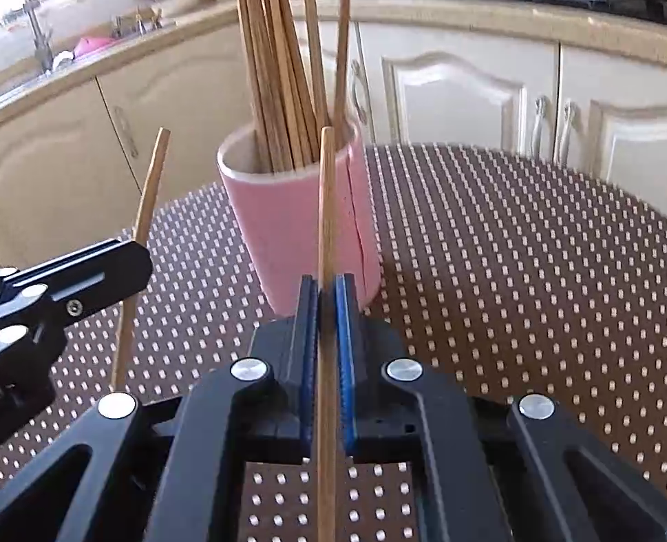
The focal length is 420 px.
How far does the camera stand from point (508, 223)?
308mm

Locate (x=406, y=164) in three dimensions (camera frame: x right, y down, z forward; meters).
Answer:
(0.070, -0.099, 0.391)

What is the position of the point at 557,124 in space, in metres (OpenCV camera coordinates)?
(0.338, -0.204, 0.546)

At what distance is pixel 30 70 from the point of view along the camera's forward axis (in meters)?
1.022

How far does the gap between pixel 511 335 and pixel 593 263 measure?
8.8 centimetres

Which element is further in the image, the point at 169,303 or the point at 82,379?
the point at 169,303

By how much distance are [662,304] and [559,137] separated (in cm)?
42.1

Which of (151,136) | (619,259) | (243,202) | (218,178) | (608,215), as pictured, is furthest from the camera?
(218,178)

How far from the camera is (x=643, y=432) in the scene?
170mm

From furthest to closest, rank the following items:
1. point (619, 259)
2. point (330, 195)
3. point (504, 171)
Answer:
point (504, 171)
point (619, 259)
point (330, 195)

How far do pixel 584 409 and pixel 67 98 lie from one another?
1.023 meters

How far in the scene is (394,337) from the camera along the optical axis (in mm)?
102

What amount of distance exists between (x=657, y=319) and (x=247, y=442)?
10.26 inches

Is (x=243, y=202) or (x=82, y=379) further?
(x=82, y=379)

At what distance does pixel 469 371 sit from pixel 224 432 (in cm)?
18.8

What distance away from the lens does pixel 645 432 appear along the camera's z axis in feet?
0.556

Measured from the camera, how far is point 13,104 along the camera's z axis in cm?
67.6

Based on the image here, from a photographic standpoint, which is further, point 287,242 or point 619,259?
point 619,259

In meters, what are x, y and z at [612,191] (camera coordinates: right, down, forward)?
(0.240, -0.056, 0.305)

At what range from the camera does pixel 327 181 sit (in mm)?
158

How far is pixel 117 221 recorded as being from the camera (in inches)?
38.82

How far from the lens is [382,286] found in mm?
287

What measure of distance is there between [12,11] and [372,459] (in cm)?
159.8
